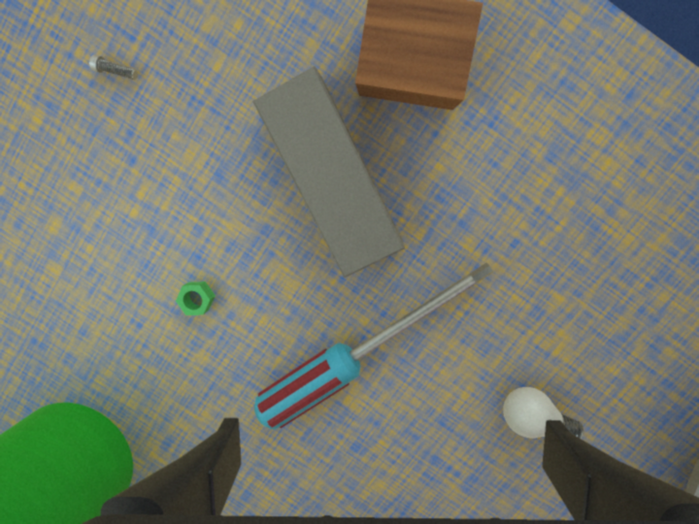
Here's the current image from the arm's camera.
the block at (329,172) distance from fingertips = 11.4 cm.
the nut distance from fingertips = 13.7 cm.
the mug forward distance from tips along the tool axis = 5.4 cm.
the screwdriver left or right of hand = Left.
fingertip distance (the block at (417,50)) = 15.1 cm.
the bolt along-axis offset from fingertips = 9.0 cm.
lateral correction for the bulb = 7.3 cm right.
